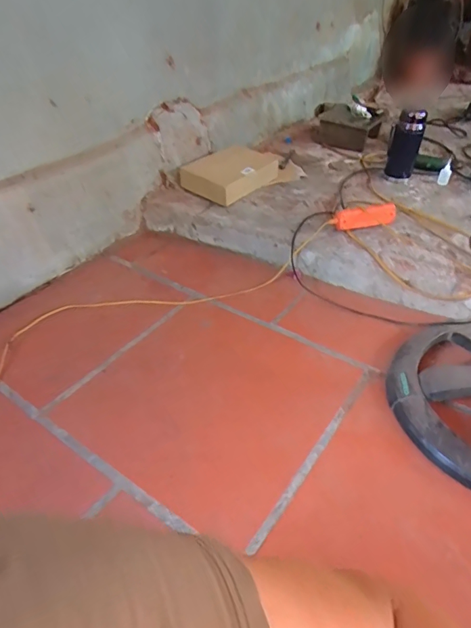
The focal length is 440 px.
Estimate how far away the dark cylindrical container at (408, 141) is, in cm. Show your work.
Opposite edges: (413, 111), (394, 179)
Real span: about 25.9 cm
Span in the image = sqrt((413 - 394)^2 + (179 - 111)^2) = 71 px
Depth = focal length * real span / span in the image = 440 * 25.9 / 71 = 160.5 cm
